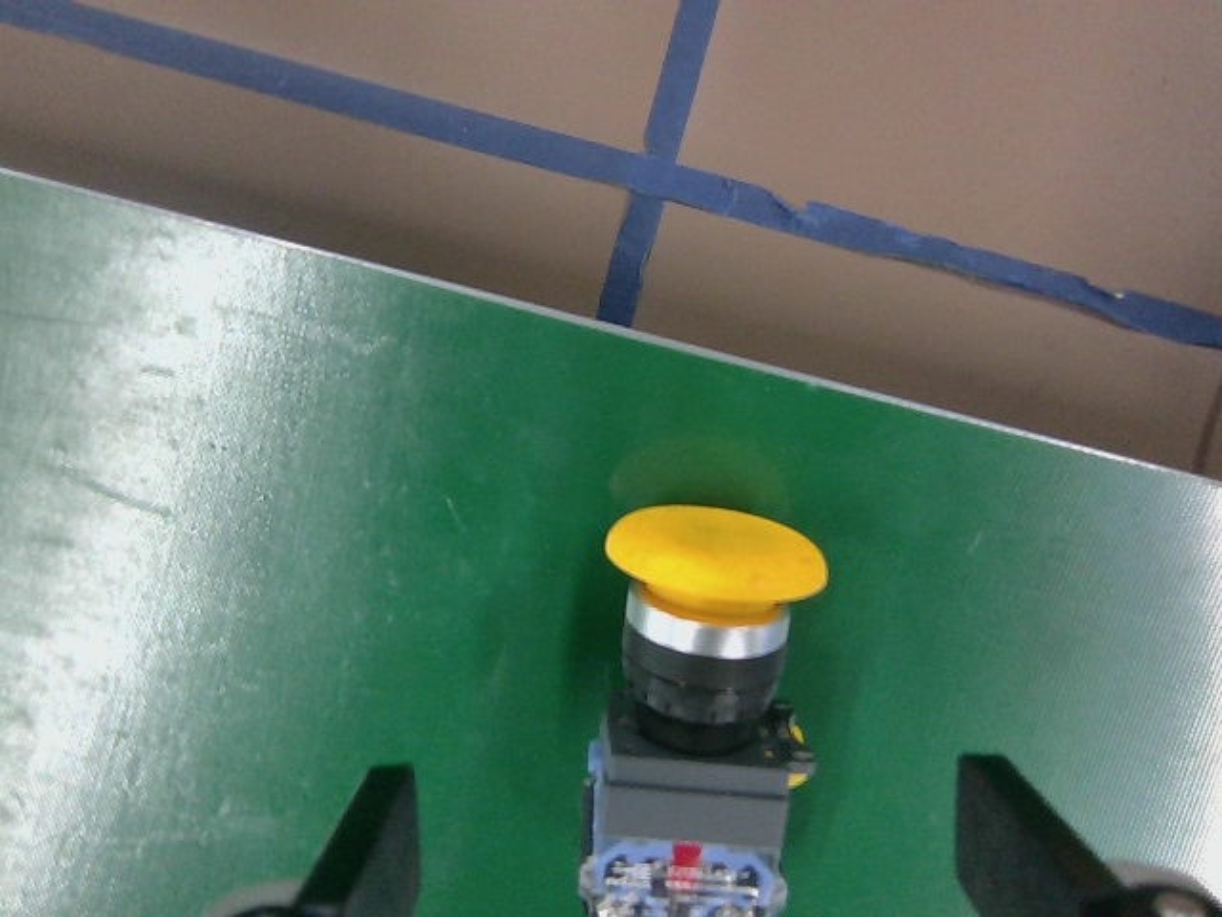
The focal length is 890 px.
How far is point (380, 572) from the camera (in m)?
0.18
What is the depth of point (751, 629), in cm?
15.3
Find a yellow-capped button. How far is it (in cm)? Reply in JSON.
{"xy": [715, 564], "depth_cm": 15.5}
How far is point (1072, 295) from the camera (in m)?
0.24
